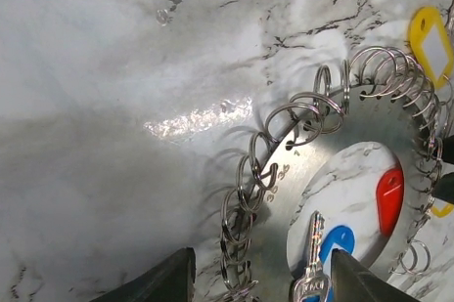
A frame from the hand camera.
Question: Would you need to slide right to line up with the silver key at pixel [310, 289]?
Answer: yes

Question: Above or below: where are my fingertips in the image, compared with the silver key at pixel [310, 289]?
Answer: above

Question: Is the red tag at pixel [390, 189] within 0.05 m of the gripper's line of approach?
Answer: no

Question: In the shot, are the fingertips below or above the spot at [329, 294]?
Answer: above

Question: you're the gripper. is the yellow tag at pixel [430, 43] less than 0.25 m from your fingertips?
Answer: yes

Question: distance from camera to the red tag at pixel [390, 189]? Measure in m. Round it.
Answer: 0.22

